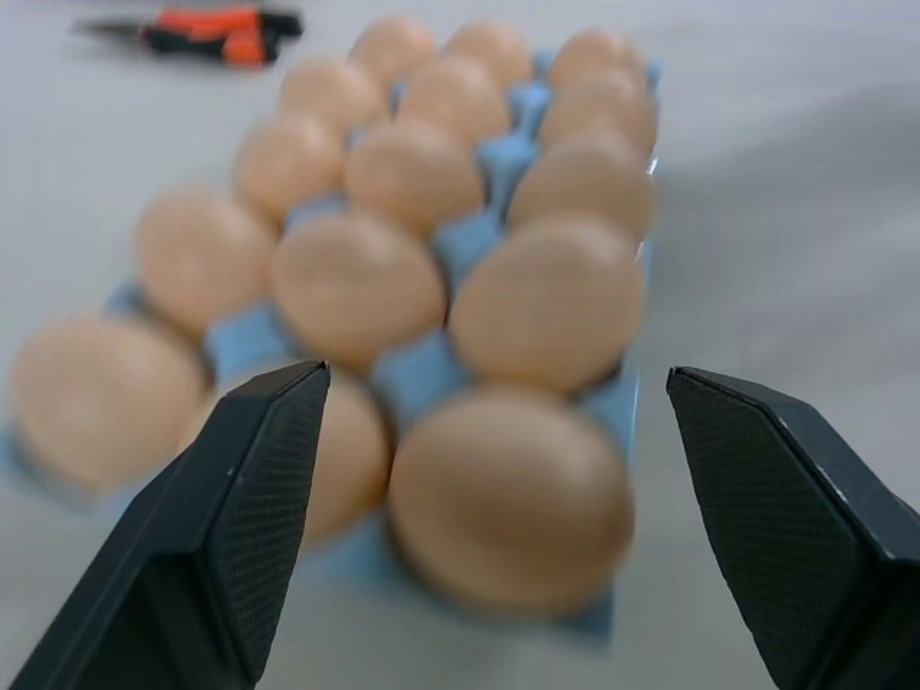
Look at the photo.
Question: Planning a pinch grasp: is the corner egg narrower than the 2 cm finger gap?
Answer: Nope.

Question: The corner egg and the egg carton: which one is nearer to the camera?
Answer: The corner egg.

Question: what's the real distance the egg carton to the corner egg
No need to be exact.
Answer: About 4 cm.

